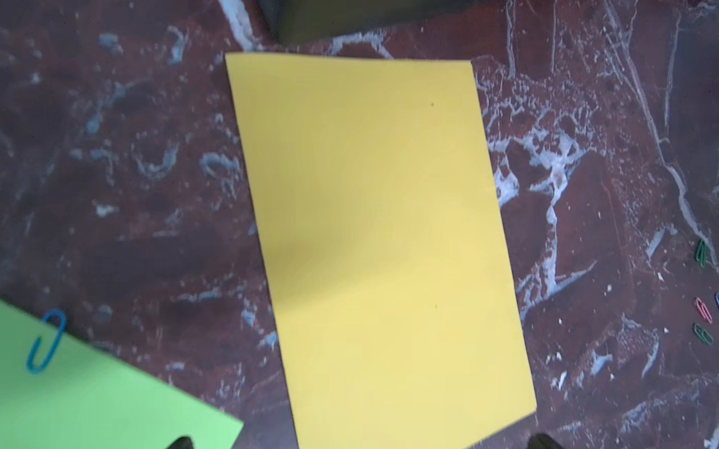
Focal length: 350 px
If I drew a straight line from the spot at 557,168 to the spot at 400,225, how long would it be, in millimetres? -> 135 mm
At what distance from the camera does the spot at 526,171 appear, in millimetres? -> 237 mm
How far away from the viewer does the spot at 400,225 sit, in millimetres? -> 193 mm
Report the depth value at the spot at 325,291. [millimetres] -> 172 mm
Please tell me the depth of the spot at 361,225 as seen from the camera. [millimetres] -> 184 mm
